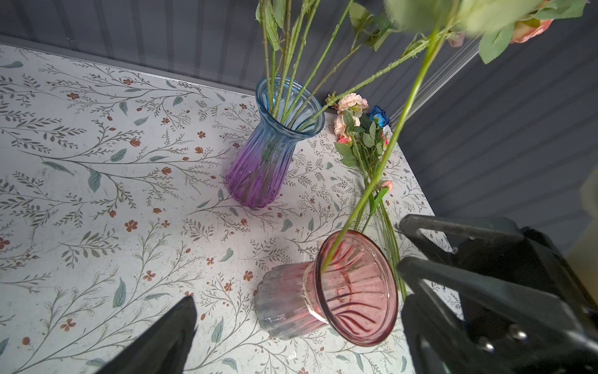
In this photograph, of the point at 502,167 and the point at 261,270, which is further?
the point at 502,167

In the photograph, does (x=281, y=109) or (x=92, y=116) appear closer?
(x=281, y=109)

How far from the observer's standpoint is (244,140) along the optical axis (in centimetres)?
49.8

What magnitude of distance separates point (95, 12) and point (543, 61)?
103.0cm

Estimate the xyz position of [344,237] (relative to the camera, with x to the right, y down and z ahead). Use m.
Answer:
(0.049, 0.051, 0.227)

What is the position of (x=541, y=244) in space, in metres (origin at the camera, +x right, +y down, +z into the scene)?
(0.171, 0.038, 0.147)

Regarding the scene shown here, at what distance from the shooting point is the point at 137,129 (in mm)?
398

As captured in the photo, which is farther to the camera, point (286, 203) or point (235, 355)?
point (286, 203)

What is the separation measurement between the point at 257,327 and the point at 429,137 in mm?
819

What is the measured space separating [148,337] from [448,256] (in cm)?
21.7

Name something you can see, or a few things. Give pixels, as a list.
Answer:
- pink vase (284, 301)

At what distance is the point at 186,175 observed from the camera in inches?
15.72

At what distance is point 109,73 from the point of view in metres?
0.425

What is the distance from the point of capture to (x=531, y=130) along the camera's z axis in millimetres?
562

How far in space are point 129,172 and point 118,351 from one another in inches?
9.65

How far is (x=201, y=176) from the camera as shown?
1.353ft

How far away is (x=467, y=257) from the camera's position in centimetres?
17.2

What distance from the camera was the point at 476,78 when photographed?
0.665 meters
